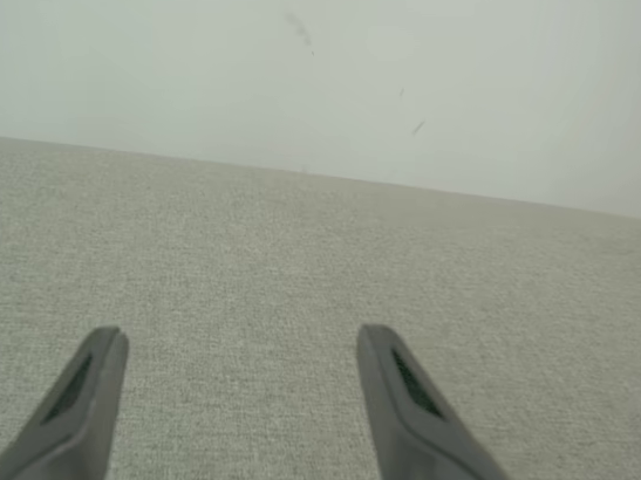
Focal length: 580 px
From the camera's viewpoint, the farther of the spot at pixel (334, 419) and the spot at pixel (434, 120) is the spot at pixel (434, 120).
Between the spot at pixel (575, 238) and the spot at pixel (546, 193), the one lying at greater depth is the spot at pixel (546, 193).
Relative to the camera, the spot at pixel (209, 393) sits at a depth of 22 cm.
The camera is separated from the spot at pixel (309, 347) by 25 cm.
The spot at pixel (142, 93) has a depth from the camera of 60 cm.
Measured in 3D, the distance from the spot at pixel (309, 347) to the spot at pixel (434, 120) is 49 cm.
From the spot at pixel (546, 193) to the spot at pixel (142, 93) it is 52 cm.
